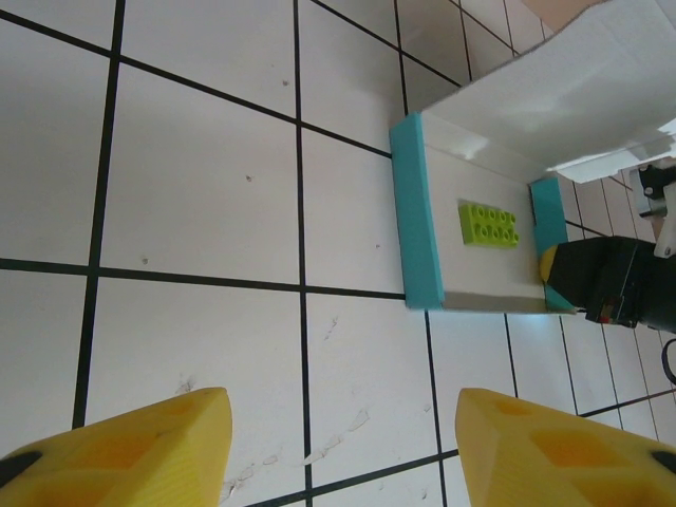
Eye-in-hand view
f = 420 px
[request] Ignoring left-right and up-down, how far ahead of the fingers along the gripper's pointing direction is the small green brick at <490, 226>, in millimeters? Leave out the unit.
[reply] 249
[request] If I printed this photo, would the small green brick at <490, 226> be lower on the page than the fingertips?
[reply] no
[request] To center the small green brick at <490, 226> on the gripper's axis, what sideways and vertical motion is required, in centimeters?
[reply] 12.4 to the right / 5.8 down
